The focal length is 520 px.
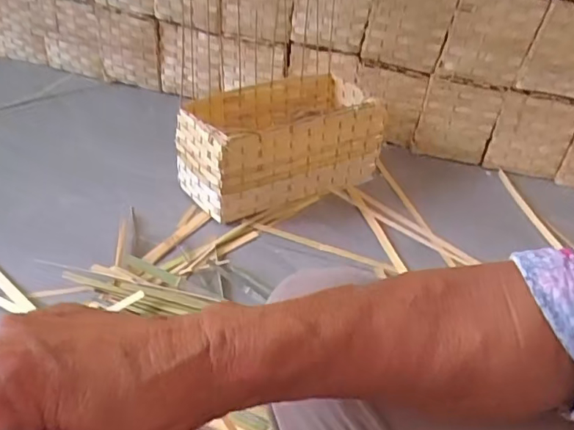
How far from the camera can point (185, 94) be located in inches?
61.87

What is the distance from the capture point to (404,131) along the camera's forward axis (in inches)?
53.44

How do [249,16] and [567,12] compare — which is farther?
[249,16]

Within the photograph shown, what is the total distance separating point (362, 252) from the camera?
1.067 meters

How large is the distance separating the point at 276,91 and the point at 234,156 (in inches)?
11.64

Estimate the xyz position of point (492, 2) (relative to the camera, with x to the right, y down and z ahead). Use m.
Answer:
(0.430, -0.444, 1.083)

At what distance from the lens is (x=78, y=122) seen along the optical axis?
1.359 meters

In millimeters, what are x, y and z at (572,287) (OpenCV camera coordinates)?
(140, 35, 254)

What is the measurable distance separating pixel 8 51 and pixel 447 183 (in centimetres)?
150.9

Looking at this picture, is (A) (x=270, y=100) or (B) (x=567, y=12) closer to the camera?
(B) (x=567, y=12)

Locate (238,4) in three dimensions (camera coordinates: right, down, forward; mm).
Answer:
(-133, -584, 1439)

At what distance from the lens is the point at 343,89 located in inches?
50.43

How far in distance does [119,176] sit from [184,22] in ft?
1.757

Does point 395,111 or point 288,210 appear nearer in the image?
point 288,210

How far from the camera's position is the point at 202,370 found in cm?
21.5

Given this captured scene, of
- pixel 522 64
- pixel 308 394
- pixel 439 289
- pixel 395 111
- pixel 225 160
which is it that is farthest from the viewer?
pixel 395 111

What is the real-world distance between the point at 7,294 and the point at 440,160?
1032mm

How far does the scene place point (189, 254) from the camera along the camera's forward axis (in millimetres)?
1026

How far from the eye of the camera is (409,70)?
1.270 meters

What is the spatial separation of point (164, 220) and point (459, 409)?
3.152ft

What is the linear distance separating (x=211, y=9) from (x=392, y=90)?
57.4cm

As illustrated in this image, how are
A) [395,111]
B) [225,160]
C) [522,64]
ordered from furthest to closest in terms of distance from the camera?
1. [395,111]
2. [522,64]
3. [225,160]

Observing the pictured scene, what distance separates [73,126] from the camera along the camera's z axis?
1.330m
